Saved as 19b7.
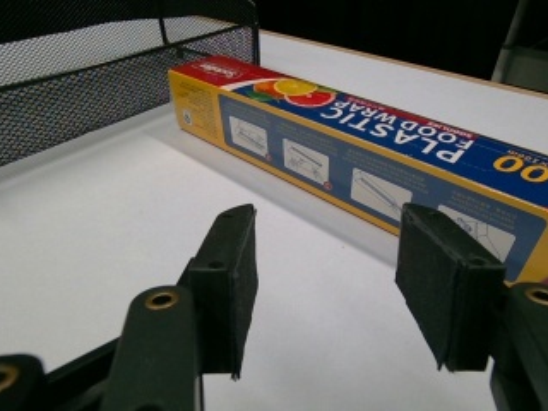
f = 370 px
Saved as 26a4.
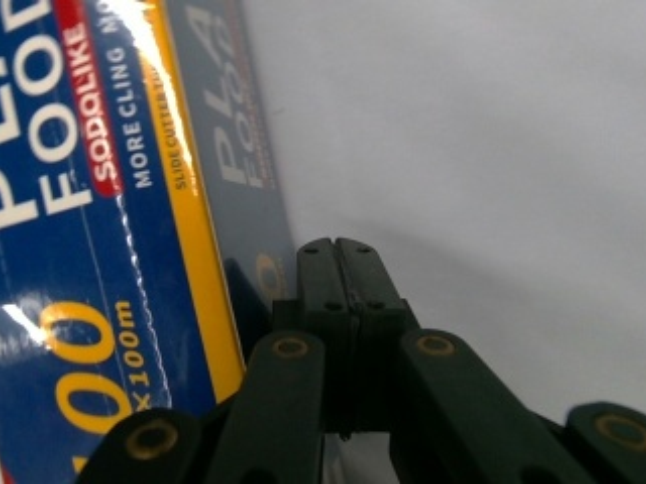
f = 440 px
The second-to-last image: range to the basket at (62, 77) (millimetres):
275
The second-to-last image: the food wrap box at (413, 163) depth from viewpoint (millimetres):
188
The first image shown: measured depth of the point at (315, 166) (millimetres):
239
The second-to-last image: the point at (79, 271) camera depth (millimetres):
209
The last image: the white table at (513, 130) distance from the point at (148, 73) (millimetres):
104
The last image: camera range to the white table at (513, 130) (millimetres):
136
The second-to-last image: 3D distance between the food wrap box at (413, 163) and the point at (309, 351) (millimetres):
106
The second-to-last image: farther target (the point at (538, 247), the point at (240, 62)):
point at (240, 62)
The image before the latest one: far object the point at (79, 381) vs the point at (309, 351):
point at (309, 351)
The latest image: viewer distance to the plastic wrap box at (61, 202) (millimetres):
101
